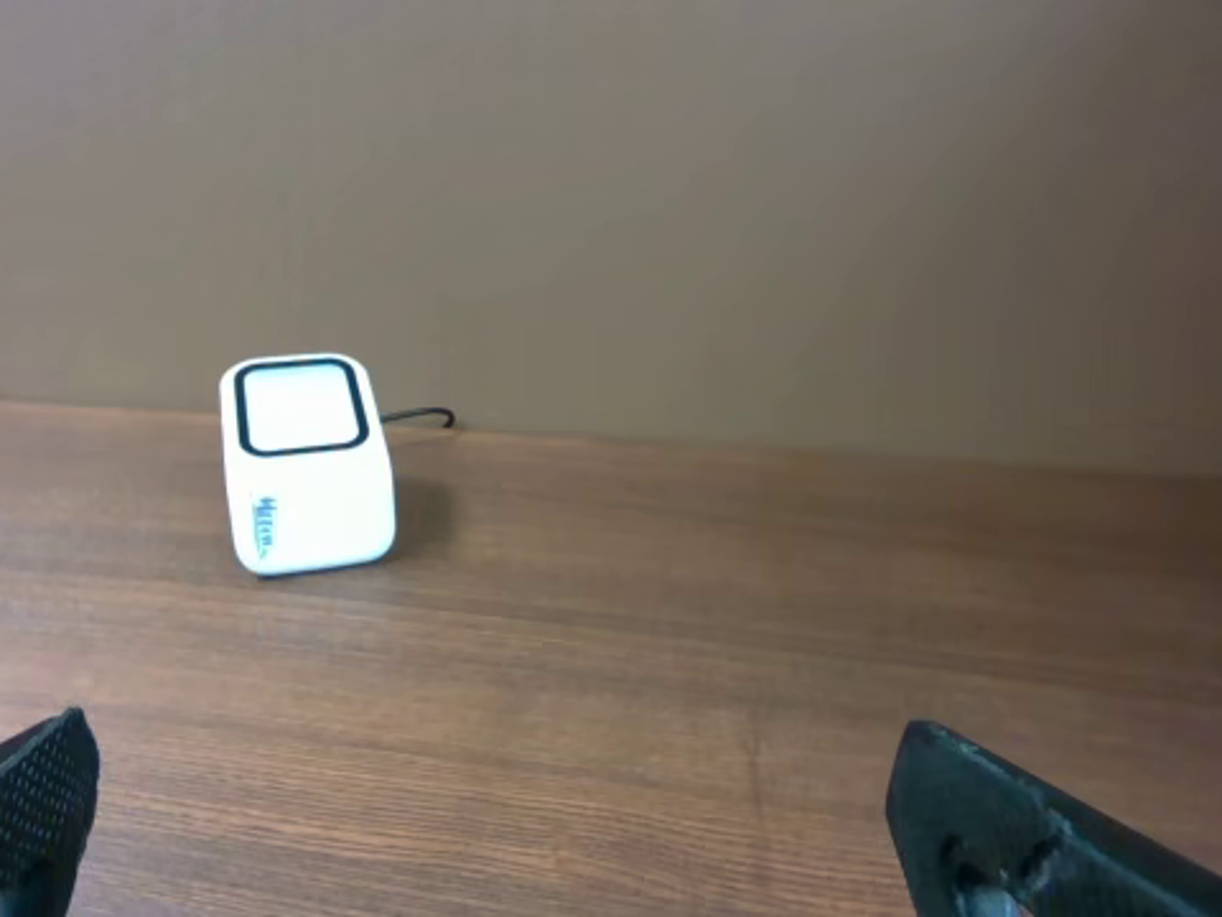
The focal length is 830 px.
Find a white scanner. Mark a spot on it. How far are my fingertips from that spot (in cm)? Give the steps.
Where the fingertips would meet: at (491, 760), depth ≈ 9.5 cm
White scanner: at (306, 447), depth ≈ 46.2 cm
Forward = object depth - fingertip depth = 46.2 - 9.5 = 36.7 cm
Right of the fingertips ≈ -10.4 cm
Down from the fingertips ≈ -4.0 cm
Total distance = sqrt(forward^2 + right^2 + down^2) = sqrt(36.7^2 + (-10.4)^2 + (-4.0)^2) = 38.4 cm
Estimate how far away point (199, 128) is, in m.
0.57
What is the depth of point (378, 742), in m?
0.35
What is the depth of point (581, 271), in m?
0.58
